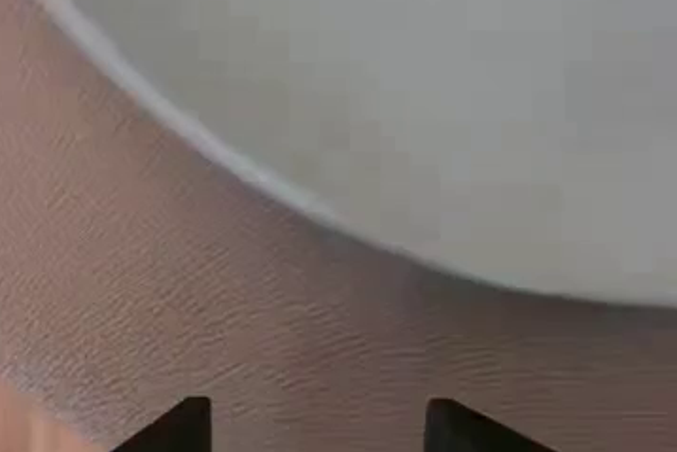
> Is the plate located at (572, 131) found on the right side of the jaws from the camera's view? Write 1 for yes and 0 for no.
1
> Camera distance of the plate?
I'd estimate 4.5 inches.
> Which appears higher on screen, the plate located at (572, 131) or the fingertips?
In the 2D image, the plate located at (572, 131) appears higher than the fingertips.
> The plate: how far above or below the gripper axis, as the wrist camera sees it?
It's 2.0 inches up.
